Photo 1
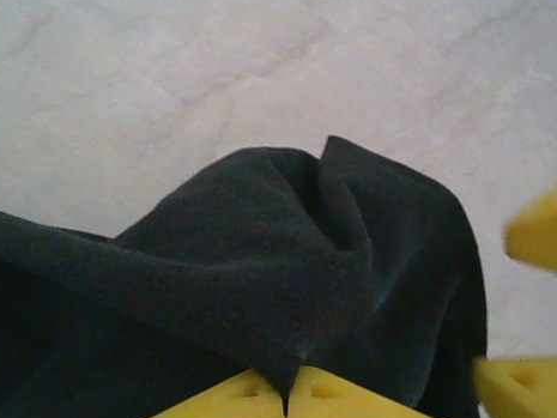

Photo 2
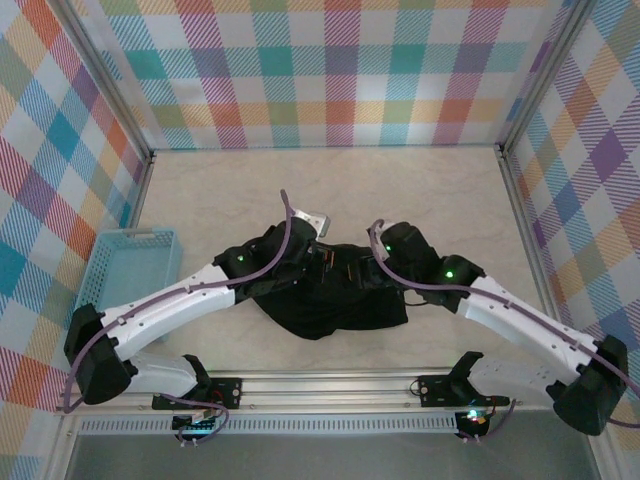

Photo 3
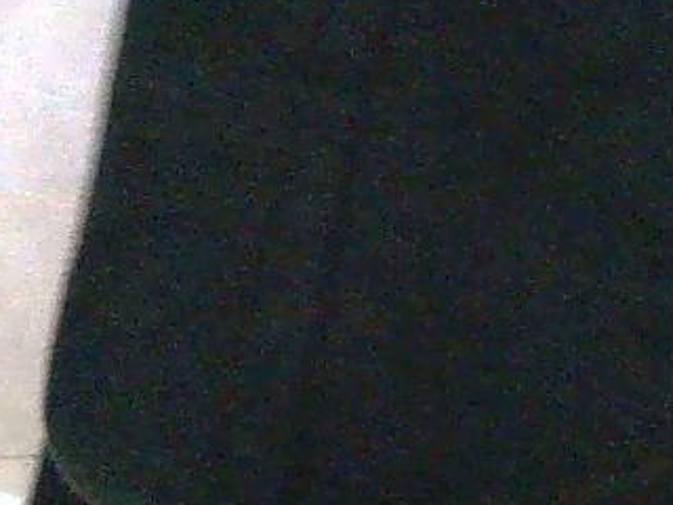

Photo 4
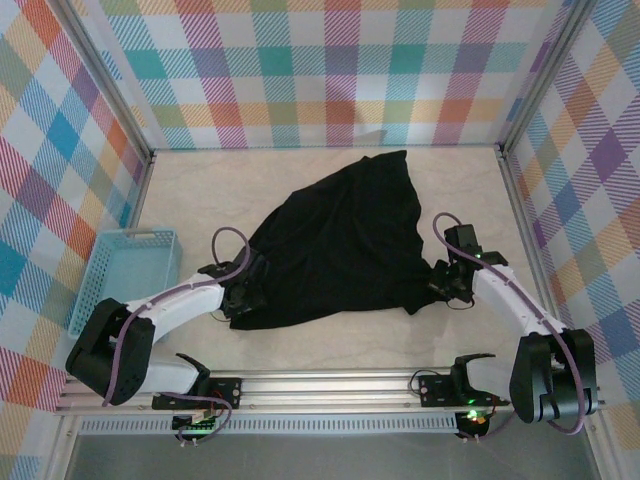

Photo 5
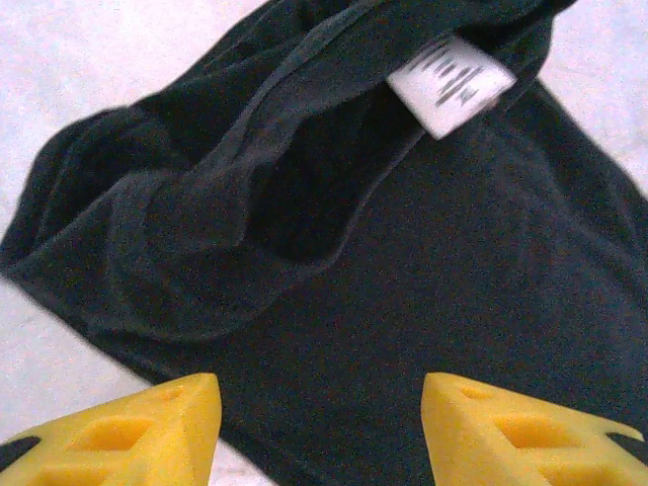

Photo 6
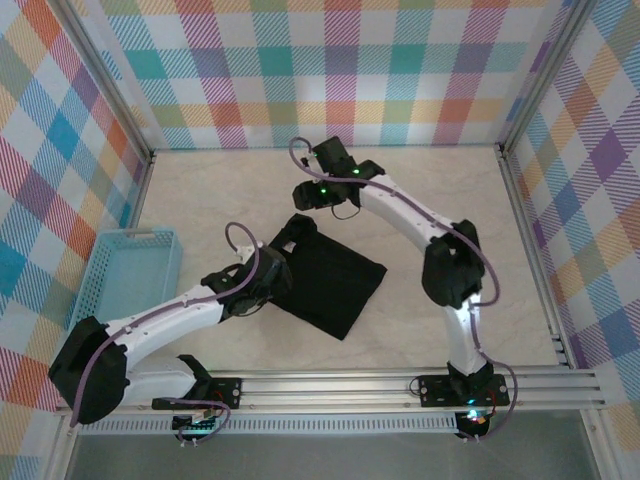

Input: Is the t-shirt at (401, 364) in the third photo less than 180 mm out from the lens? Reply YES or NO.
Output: YES.
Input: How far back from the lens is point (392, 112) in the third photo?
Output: Around 89 mm.
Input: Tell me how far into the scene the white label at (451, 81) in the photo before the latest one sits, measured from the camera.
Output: Around 127 mm.
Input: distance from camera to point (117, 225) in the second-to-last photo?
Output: Around 88 mm.
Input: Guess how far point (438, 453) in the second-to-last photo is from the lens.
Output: Around 82 mm.
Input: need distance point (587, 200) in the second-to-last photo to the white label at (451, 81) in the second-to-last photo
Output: Around 141 mm.
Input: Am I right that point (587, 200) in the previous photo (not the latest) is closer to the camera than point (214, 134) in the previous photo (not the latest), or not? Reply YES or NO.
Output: NO.
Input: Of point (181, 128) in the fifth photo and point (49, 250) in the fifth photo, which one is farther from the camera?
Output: Point (181, 128) in the fifth photo.
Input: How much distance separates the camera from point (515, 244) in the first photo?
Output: Around 158 mm.
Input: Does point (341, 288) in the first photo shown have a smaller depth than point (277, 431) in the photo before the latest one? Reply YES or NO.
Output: YES.
